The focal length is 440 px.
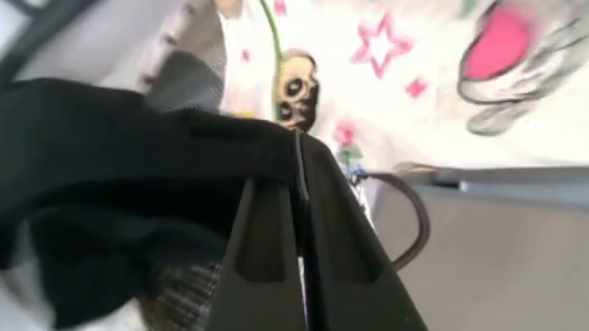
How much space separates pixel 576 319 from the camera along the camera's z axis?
0.936 metres

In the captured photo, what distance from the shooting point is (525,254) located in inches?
41.09

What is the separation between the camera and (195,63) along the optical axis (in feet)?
1.763

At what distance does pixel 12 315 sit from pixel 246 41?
649 millimetres

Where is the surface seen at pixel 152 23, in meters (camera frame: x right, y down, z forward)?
(-0.261, -0.260, 0.784)

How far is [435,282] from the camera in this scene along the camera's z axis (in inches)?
43.80

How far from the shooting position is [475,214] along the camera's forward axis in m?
1.151

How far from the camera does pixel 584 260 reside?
0.981m

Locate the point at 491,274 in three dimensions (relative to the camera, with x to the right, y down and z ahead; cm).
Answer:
(44.5, 24.8, 105.7)

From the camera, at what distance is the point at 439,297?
1.090 m

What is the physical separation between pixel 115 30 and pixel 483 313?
3.157ft

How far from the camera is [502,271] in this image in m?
1.049

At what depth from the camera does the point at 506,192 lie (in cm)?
122.3

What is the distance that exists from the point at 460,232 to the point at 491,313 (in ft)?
0.679

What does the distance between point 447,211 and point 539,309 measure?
0.305 meters

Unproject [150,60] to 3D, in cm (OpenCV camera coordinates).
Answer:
(-10.7, -7.8, 31.9)

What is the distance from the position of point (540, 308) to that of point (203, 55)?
2.892 feet
